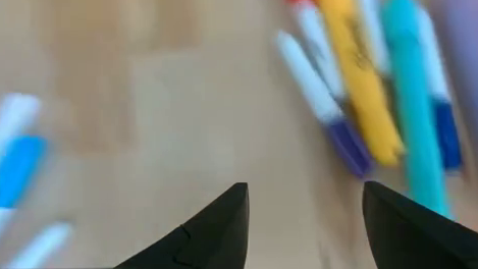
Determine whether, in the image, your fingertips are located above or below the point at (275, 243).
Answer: above
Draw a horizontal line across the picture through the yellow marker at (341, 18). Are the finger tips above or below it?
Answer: below
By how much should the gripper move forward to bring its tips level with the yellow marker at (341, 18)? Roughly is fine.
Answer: 9 cm
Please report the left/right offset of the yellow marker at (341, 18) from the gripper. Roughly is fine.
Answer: right: 2 cm
